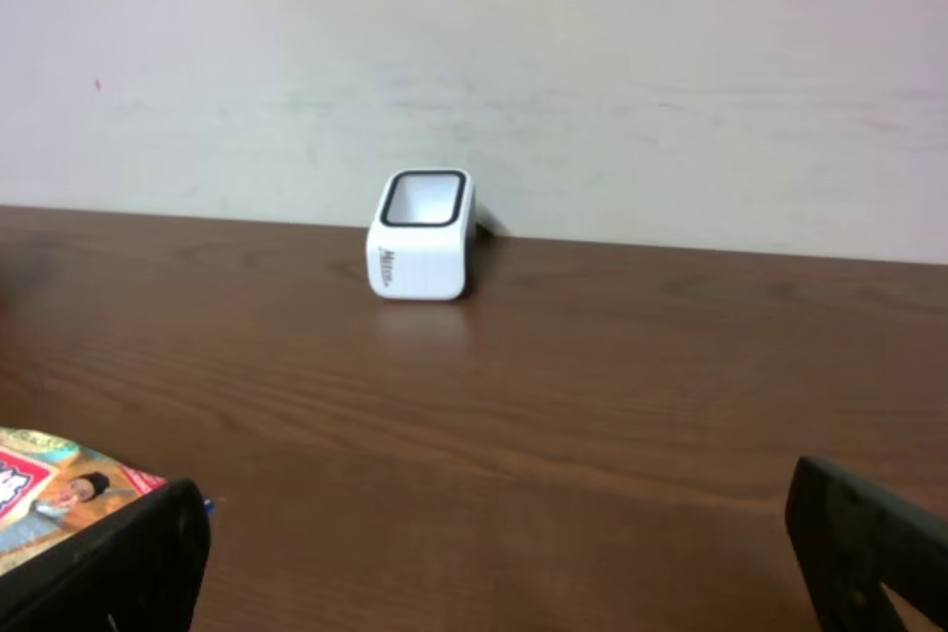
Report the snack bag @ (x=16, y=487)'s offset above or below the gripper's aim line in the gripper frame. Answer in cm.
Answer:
13.5 cm down
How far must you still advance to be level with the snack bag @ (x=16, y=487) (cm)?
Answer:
15.6 cm
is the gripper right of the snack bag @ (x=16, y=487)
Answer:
Yep
